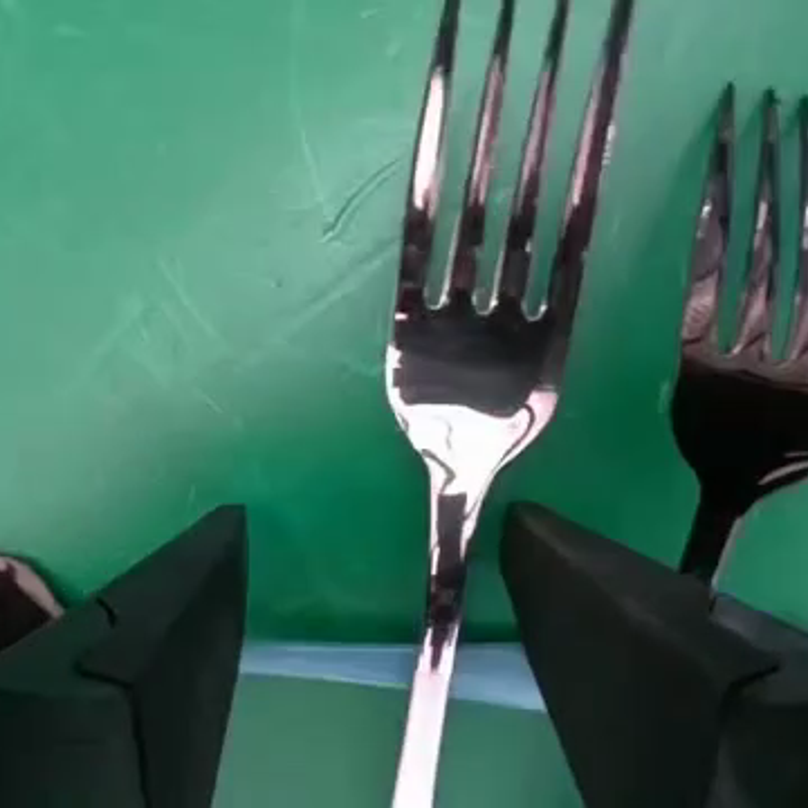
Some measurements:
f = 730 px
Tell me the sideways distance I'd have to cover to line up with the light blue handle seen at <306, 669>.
1.1 centimetres to the left

